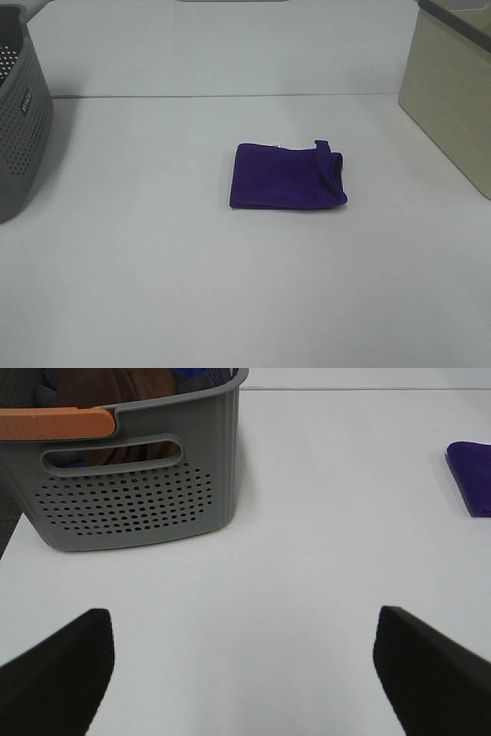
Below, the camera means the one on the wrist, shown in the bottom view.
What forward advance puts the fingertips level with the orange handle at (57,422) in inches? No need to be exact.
8

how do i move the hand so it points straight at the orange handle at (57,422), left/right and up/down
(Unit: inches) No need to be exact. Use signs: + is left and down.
(5, -2)

